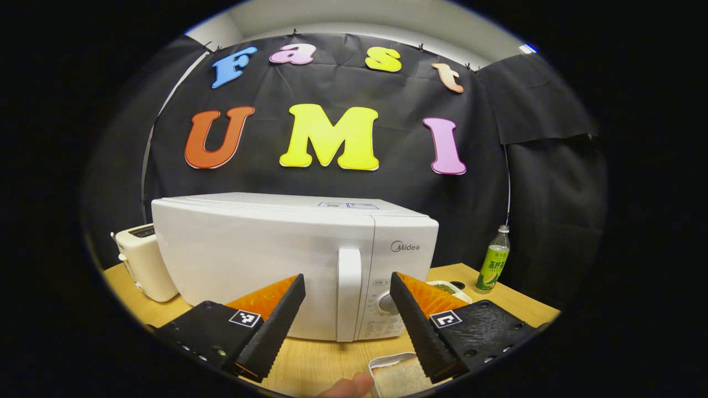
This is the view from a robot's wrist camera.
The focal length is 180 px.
Q: In this picture, how far from the camera is the green bottle at (492, 265), in centimetres?
A: 31.0 cm from the camera.
Q: Work out how far the white microwave at (260, 260) is from the camera's viewpoint. Use centimetres.
A: That's 16.3 cm.
Q: I'd like the distance from the camera to pixel (336, 90). Use centimetres.
A: It's roughly 61.7 cm from the lens.
